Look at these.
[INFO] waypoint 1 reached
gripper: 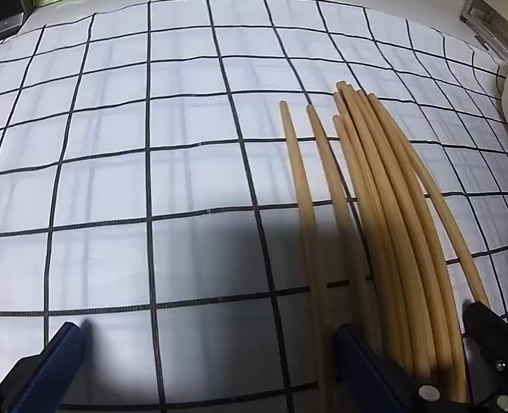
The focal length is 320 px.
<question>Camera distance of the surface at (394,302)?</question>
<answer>12.0 cm</answer>
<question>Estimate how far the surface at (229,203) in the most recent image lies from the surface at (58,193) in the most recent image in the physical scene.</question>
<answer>8.3 cm</answer>
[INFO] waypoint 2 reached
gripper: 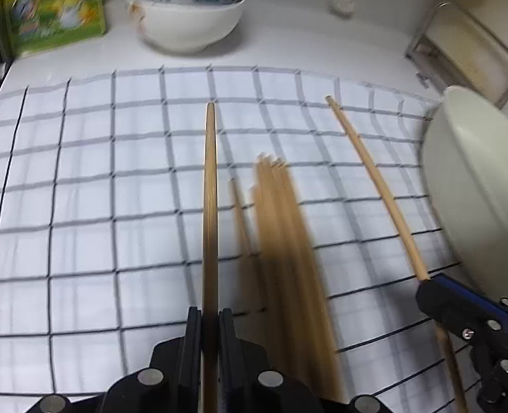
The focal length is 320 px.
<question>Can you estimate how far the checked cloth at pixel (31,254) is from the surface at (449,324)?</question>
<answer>25.3 cm</answer>
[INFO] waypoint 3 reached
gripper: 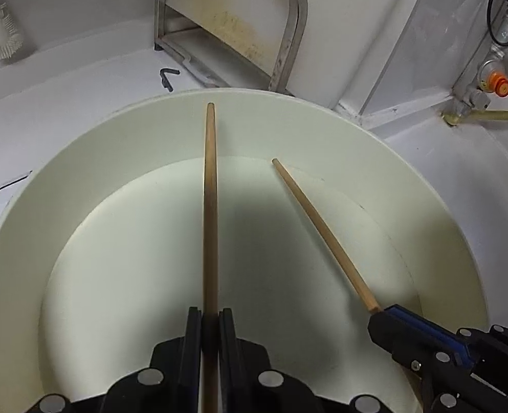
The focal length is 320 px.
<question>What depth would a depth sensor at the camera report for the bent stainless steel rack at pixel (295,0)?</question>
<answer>18.3 cm</answer>
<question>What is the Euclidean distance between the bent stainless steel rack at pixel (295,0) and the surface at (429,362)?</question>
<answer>22.4 cm</answer>
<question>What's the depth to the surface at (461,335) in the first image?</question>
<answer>12.4 cm</answer>
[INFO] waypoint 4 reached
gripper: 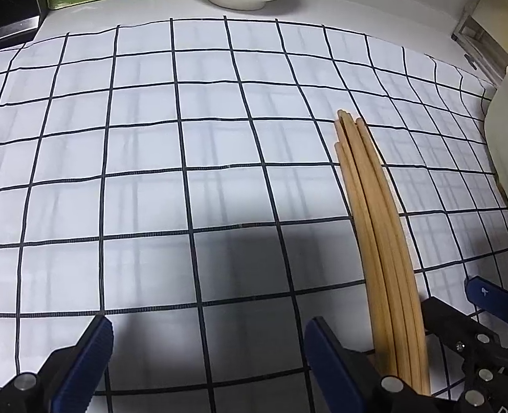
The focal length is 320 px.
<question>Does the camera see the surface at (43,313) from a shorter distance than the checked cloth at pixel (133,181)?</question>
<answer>Yep</answer>
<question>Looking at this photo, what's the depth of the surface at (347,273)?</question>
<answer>16.6 cm</answer>
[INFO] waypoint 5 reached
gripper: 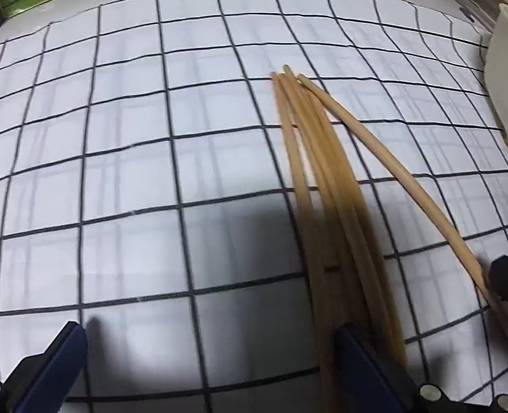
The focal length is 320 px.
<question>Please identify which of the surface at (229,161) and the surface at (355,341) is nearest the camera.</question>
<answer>The surface at (355,341)</answer>
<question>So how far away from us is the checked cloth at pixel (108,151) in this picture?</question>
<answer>14.6 cm</answer>
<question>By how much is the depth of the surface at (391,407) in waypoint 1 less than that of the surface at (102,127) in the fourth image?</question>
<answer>11.5 cm</answer>
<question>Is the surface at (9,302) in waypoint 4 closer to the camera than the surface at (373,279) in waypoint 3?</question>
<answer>Yep</answer>
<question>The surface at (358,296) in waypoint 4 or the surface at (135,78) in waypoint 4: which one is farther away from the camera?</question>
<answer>The surface at (135,78) in waypoint 4</answer>
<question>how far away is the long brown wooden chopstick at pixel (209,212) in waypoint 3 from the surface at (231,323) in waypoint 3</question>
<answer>6.1 cm</answer>
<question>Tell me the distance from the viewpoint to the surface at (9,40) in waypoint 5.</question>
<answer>18.5 cm</answer>
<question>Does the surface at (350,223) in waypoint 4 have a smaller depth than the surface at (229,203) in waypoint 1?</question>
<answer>Nope</answer>
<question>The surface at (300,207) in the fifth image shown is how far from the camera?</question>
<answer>13.9 cm</answer>
